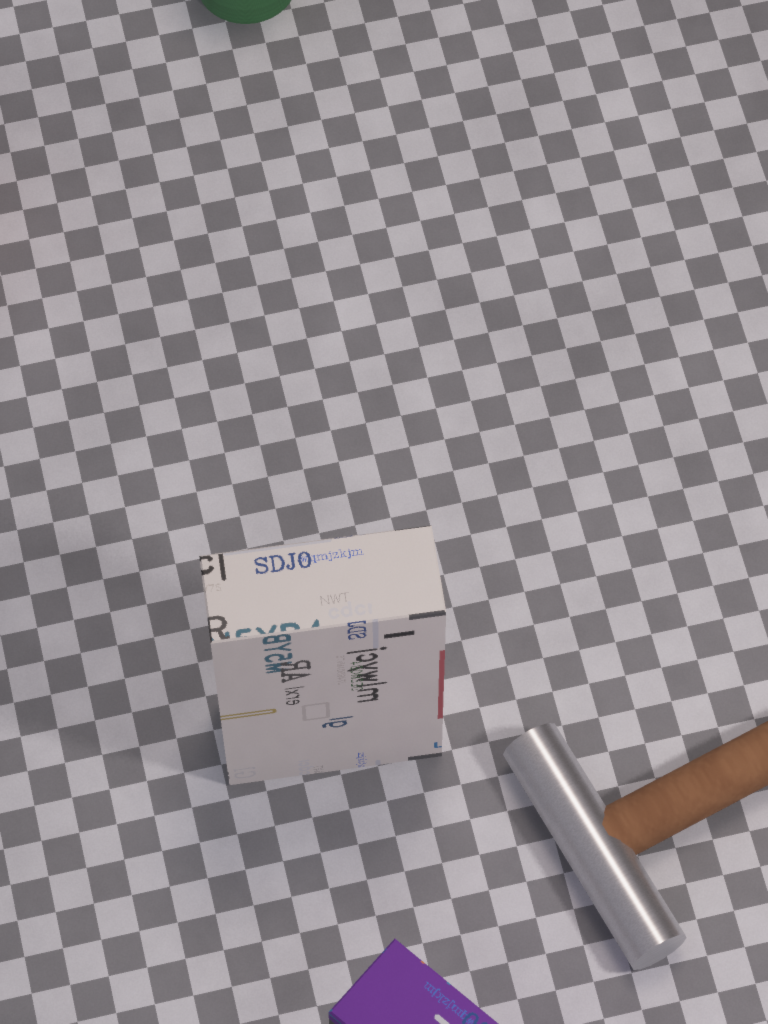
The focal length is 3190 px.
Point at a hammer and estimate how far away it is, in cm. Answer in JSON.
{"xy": [631, 825], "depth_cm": 136.3}
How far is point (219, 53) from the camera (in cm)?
156.8
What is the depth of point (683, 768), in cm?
137.9
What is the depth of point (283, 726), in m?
1.347
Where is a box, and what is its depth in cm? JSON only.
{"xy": [327, 653], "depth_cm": 128.5}
